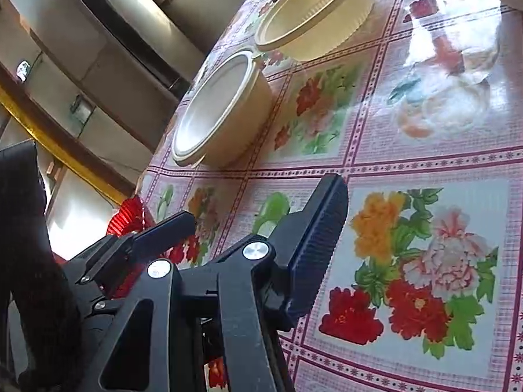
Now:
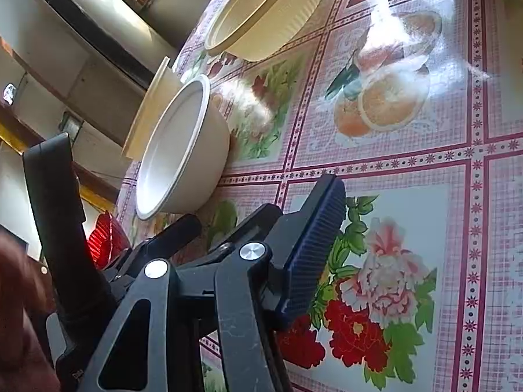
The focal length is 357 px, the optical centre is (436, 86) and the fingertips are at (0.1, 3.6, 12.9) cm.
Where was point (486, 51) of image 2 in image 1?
out of view
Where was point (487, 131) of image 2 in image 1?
out of view
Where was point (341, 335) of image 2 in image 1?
[401, 311]
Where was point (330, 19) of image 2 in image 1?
[387, 31]
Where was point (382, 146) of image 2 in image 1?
[447, 146]
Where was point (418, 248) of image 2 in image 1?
[481, 231]
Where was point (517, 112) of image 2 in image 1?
out of view
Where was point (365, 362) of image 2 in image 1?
[424, 334]
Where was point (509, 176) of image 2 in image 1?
out of view
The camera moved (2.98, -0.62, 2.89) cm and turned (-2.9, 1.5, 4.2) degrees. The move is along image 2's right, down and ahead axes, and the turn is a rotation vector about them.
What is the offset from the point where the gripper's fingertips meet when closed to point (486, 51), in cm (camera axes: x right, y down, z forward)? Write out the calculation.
Same point in image 1: out of view, so can't triangulate
Depth by eye ~ 17.9 cm
Right of the camera = (x - centre x) * depth / focal length = (486 - 436) * 17.9 / 357 = 2.5 cm
Down from the camera = (y - centre y) * depth / focal length = (51 - 86) * 17.9 / 357 = -1.8 cm
Offset = (right, down, depth) - fingertips = (2.5, -1.8, 17.9) - (0.1, 3.6, 12.9) = (2.4, -5.4, 5.0) cm
Is that point where the fingertips would close? no
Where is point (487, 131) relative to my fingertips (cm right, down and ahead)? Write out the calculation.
Same point in image 1: out of view, so can't triangulate
Depth by eye ~ 15.2 cm
Right of the camera = (x - centre x) * depth / focal length = (487 - 436) * 15.2 / 357 = 2.2 cm
Down from the camera = (y - centre y) * depth / focal length = (131 - 86) * 15.2 / 357 = 1.9 cm
Offset = (right, down, depth) - fingertips = (2.2, 1.9, 15.2) - (0.1, 3.6, 12.9) = (2.1, -1.7, 2.3) cm
Is that point where the fingertips would close? no
